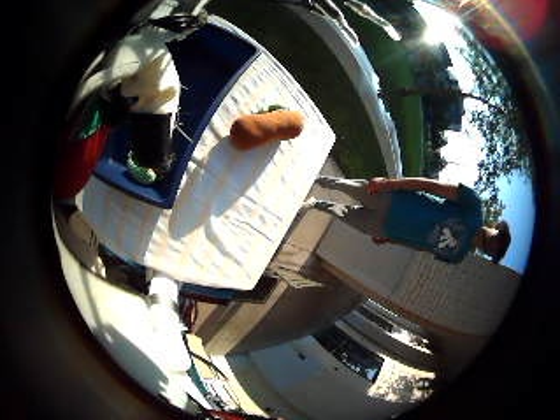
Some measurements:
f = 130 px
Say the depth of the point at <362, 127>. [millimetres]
Approx. 1711 mm.
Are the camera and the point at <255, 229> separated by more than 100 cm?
No.
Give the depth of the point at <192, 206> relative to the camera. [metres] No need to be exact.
Approx. 0.30 m.
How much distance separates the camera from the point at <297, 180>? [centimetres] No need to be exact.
Approx. 44 cm.
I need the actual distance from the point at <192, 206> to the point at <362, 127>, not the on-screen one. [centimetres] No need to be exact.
Approx. 255 cm.
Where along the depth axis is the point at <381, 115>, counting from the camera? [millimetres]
Approx. 2020 mm.
